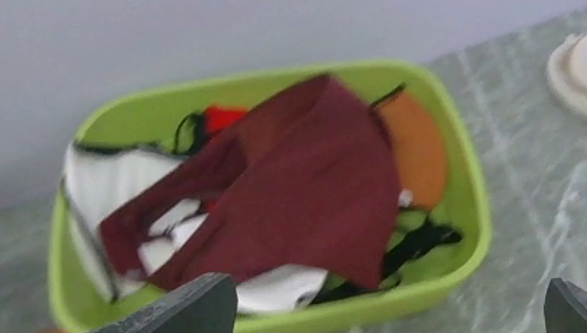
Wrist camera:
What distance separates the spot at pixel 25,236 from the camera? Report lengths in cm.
Around 66.4 cm.

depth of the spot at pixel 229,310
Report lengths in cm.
15.1 cm from the camera.

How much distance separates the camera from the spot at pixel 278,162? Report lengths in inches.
Somewhere near 21.2 in.

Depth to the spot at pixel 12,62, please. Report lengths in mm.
Approximately 605 mm.

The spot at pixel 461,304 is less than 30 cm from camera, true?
no

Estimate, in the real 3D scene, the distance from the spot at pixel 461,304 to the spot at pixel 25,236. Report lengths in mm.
Estimated: 430 mm.

